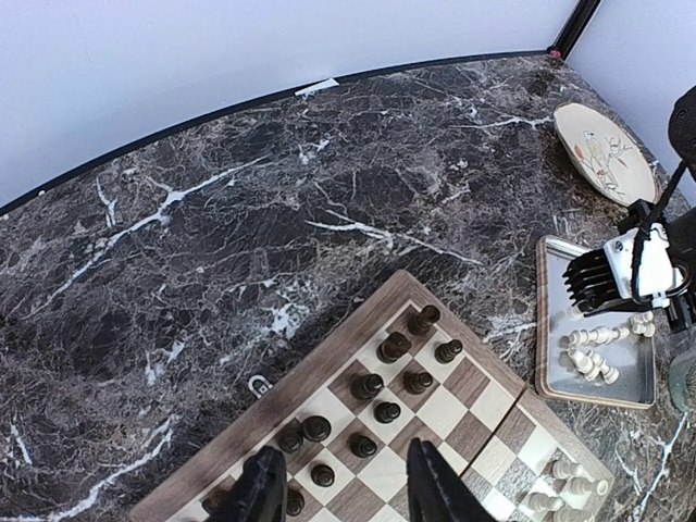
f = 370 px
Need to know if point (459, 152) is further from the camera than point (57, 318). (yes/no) yes
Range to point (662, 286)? 17.1 cm
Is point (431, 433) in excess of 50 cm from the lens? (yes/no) no
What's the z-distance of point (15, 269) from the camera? 27.7 cm
